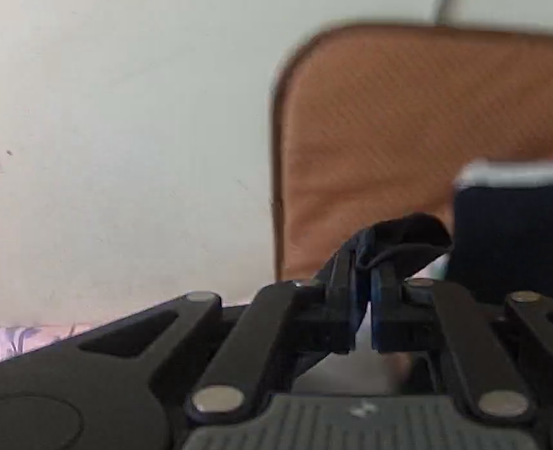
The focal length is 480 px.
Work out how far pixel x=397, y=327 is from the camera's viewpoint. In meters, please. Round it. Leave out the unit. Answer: 0.09
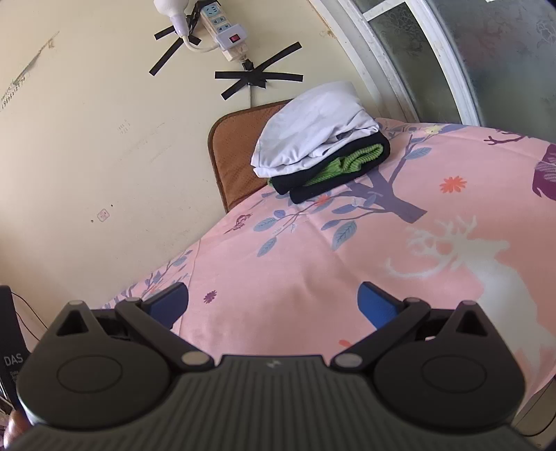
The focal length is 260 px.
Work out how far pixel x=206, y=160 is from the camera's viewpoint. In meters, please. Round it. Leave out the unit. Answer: 0.54
